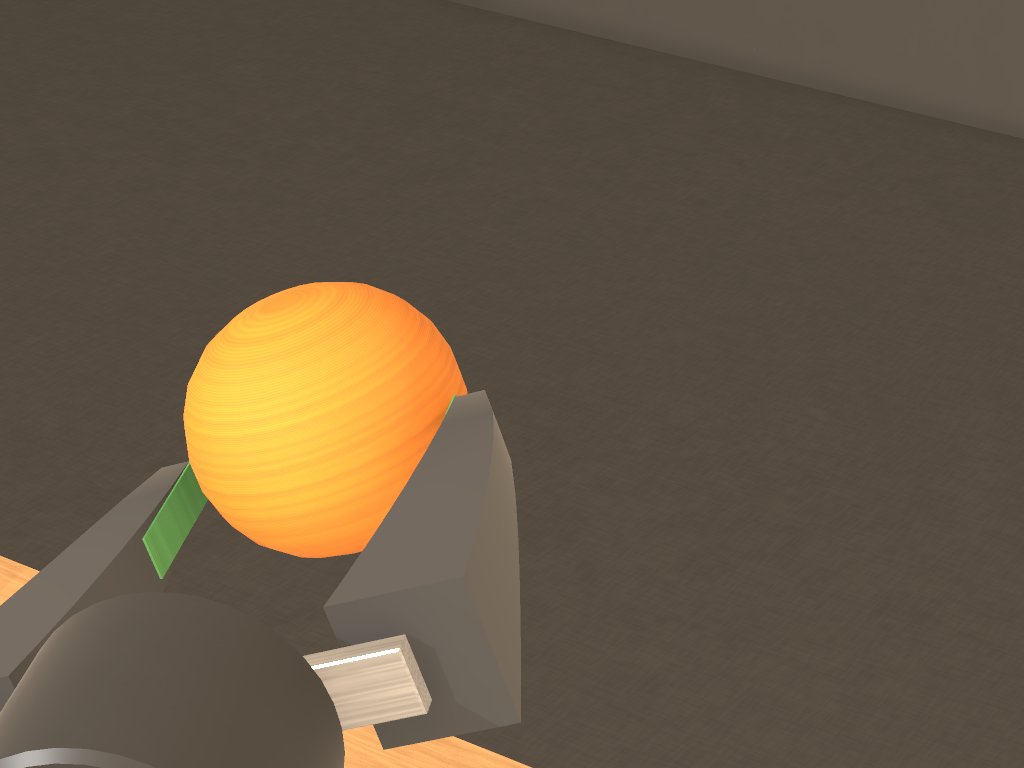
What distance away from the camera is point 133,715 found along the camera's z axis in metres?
0.454

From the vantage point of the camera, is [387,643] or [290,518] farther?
[290,518]

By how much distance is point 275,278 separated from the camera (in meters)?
3.493

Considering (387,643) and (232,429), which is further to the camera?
(232,429)

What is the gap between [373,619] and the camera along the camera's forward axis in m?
0.496

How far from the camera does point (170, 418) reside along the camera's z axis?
310.6cm

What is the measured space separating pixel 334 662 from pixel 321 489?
99mm

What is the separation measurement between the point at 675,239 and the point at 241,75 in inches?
38.05

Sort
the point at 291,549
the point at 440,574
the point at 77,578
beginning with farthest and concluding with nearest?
the point at 291,549, the point at 77,578, the point at 440,574

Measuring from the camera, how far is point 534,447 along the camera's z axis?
3.058 m

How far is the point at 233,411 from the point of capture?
59.1 centimetres

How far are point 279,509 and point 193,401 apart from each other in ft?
0.115

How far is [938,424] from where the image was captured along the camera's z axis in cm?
313.6

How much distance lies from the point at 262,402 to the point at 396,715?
0.375 ft

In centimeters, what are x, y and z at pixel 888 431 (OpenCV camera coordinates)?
(46.7, 5.9, 311.6)

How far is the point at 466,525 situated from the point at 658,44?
155.20 inches

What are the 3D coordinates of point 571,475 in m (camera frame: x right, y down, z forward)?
(0.071, 0.109, 2.995)

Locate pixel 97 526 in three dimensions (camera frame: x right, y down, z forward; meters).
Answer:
(-0.099, 0.034, 0.601)

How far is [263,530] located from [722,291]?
2.911m

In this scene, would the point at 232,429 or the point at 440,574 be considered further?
the point at 232,429

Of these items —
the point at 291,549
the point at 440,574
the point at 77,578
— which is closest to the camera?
the point at 440,574

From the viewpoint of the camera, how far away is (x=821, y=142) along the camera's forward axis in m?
4.019

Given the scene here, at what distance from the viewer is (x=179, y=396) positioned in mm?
3160
